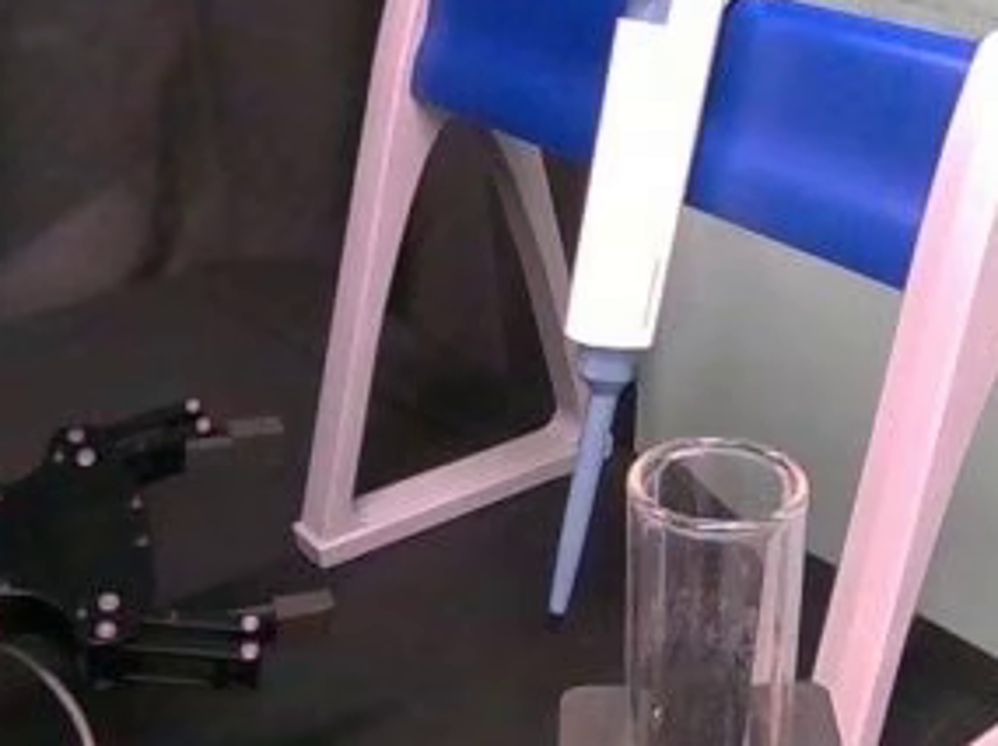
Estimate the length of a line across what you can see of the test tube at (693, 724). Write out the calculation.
Actual size ≈ 1.6 cm
Opposite edges: (632, 724), (786, 726)
Apparent size = √((786 - 632)² + (726 - 724)²) = 154 px
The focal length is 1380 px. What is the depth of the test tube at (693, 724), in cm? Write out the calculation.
Distance from the camera = focal length · actual size / apparent size = 1380 · 1.6 / 154 = 14.3 cm
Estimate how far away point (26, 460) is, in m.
0.685
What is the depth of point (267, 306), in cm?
84.5
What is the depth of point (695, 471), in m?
0.144
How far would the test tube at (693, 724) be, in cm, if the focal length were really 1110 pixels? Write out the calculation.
Distance from the camera = focal length · actual size / apparent size = 1110 · 1.6 / 154 = 11.5 cm
